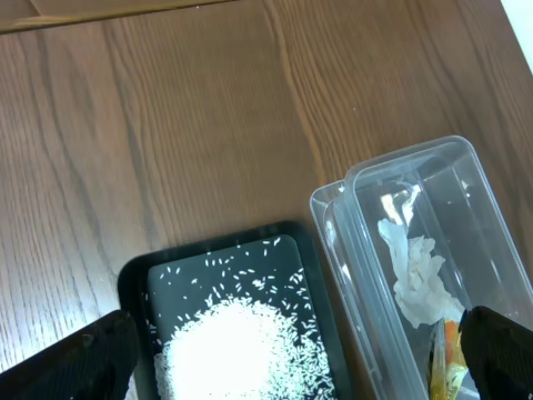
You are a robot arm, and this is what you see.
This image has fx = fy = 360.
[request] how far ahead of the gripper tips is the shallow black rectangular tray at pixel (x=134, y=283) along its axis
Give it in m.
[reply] Around 0.216 metres.
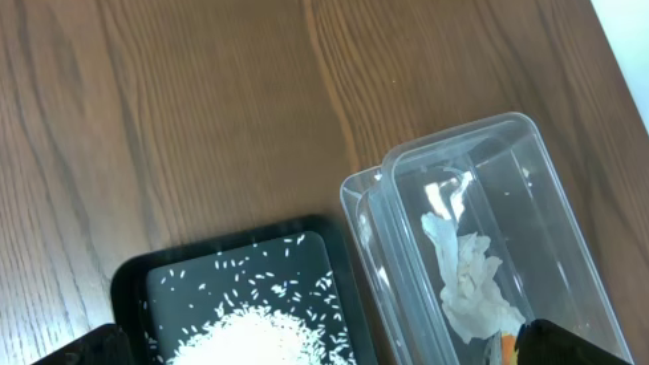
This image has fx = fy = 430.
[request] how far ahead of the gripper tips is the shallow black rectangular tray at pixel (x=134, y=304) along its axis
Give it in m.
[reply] Around 0.211 metres.
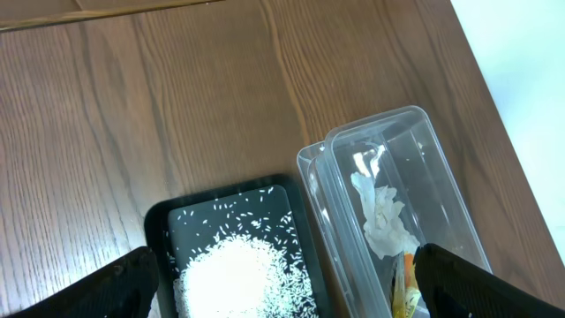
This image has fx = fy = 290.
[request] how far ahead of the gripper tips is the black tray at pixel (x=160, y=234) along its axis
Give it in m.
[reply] Around 0.210 metres.
